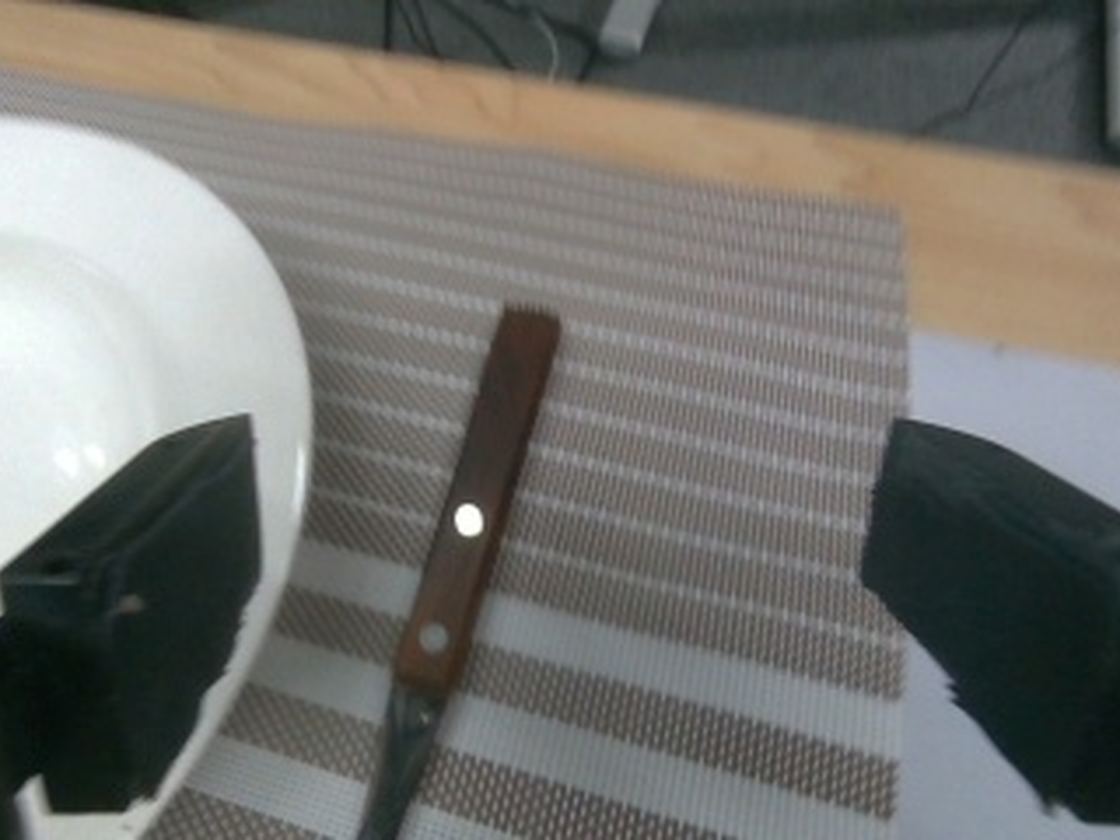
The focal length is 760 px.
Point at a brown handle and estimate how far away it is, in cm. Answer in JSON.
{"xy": [432, 656], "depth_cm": 15.7}
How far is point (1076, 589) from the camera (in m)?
0.07
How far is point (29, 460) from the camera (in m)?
0.18
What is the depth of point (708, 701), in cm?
15.8
